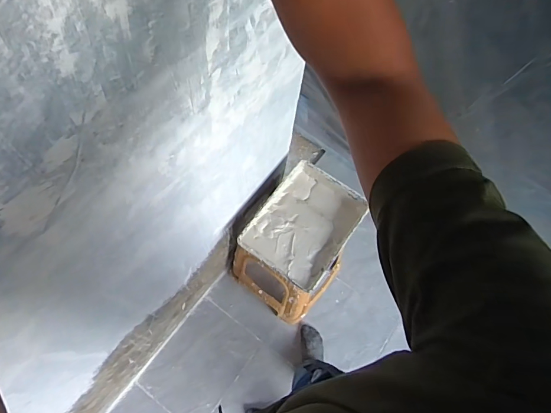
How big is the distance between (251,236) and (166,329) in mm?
499

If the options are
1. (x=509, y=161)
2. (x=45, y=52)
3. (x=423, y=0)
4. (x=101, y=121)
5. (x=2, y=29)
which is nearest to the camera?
(x=2, y=29)

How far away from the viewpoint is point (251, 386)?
55.59 inches

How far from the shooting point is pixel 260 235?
1.167 m

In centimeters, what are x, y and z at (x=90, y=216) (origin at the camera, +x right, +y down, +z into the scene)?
(-27.8, 1.5, 57.0)

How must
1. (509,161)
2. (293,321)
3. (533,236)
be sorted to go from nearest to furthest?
(533,236) < (509,161) < (293,321)

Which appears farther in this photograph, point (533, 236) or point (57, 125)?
point (57, 125)

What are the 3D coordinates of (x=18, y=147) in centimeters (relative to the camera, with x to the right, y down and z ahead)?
(-26.8, -6.1, 39.7)

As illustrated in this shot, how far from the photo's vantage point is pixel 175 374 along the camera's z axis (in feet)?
4.616

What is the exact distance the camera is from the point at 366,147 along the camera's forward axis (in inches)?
12.05

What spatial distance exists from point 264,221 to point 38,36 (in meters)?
0.884

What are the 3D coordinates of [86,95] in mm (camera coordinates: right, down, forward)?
(-214, -125, 431)

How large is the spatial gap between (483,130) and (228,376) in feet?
3.845

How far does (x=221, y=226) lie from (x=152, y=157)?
1.824ft

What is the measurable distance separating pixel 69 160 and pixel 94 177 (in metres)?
0.060

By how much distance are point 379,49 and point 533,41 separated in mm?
531

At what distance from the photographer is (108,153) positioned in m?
0.520

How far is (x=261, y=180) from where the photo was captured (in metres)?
1.204

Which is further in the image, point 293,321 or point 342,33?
point 293,321

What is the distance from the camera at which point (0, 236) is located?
448 mm

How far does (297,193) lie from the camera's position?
123.8 cm

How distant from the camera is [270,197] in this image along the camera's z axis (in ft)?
3.996

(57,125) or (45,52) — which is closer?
(45,52)
